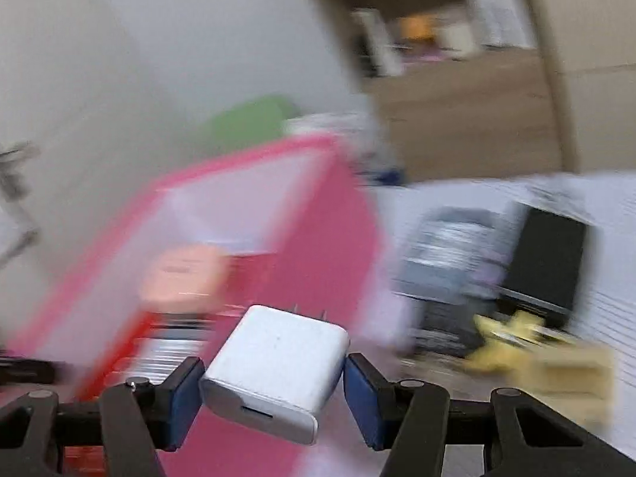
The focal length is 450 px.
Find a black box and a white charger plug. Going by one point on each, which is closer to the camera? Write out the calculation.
Black box: at (548, 252), depth ≈ 23.2 cm
White charger plug: at (276, 372), depth ≈ 12.3 cm
Comparison: 12.3 < 23.2
Answer: white charger plug
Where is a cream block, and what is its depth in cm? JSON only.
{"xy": [569, 377], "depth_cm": 17.7}
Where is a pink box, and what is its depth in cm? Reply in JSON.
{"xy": [320, 240], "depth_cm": 27.5}
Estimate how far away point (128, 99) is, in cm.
147.2
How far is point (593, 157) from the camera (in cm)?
78.1
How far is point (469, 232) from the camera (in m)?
0.301
